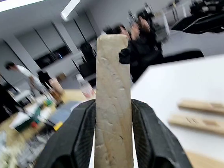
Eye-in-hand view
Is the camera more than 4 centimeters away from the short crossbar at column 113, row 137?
Yes
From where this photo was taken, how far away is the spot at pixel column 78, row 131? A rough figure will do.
The picture puts the spot at pixel column 78, row 131 at a depth of 6 centimeters.
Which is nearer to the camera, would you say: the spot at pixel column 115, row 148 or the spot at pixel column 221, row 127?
Weighing the spot at pixel column 115, row 148 against the spot at pixel column 221, row 127 for camera distance, the nearer is the spot at pixel column 115, row 148.
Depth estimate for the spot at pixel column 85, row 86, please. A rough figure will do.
The z-distance from the camera to the spot at pixel column 85, row 86 is 65 centimeters.
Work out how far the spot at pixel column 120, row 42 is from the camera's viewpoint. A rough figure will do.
In camera coordinates, the spot at pixel column 120, row 42 has a depth of 10 centimeters.
